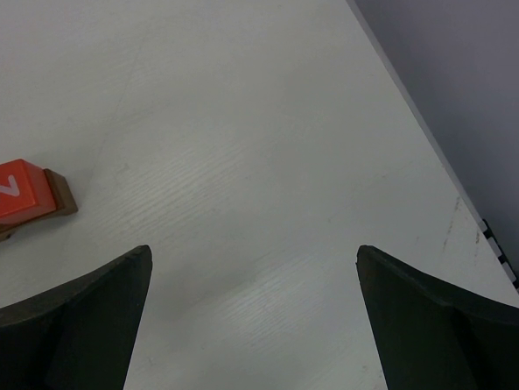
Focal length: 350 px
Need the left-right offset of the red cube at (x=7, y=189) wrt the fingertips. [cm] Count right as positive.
-14.0
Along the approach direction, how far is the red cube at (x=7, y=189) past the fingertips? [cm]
4.7
